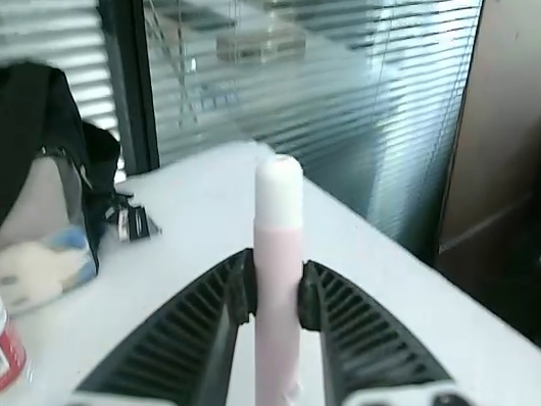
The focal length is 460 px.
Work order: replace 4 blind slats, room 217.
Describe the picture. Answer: A gripper with black ribbed fingers holds a slim pink object with a white top over a white table, with a black bag to the left and window blinds behind.
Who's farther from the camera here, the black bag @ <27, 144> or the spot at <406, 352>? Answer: the black bag @ <27, 144>
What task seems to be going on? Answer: Gripping a slim upright object
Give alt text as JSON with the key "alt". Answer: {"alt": "Black gripper fingers around a pink and white stick-like object above a white table"}
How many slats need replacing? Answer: The work order calls for 4 slats to be replaced.
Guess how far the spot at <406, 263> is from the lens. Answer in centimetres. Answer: 54.4 centimeters
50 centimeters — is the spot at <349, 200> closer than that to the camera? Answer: no
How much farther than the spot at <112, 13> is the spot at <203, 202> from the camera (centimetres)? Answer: 8.9 centimeters
